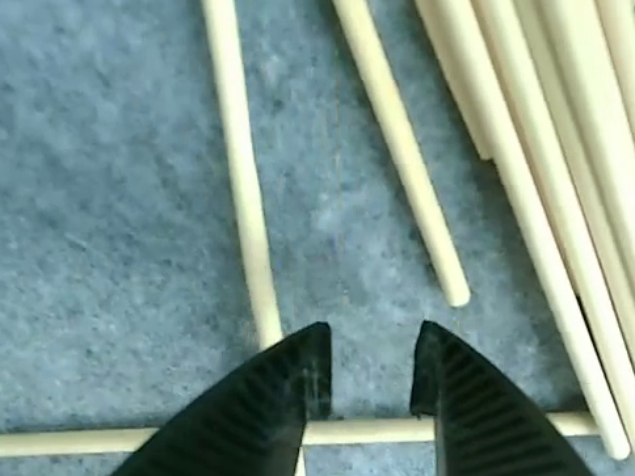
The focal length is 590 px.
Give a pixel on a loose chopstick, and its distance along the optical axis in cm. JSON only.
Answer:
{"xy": [573, 424], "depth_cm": 14.6}

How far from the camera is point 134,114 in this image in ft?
0.414

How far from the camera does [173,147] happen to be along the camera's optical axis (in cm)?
12.8

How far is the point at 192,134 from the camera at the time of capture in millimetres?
126

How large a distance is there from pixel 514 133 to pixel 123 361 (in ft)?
0.362

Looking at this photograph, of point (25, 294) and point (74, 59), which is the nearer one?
point (74, 59)

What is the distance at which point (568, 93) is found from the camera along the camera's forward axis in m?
0.108

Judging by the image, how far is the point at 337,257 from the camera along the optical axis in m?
0.135

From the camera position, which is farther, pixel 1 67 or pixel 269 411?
pixel 1 67

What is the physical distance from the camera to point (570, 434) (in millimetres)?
148

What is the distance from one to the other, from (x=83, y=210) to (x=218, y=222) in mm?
30

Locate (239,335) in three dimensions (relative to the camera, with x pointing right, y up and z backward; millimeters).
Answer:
(-19, -24, -148)

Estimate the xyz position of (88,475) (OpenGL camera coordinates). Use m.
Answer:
(-0.064, -0.067, -0.175)

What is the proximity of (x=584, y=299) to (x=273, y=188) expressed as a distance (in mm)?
72

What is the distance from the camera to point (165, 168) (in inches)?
5.14

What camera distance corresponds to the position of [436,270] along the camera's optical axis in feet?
0.431
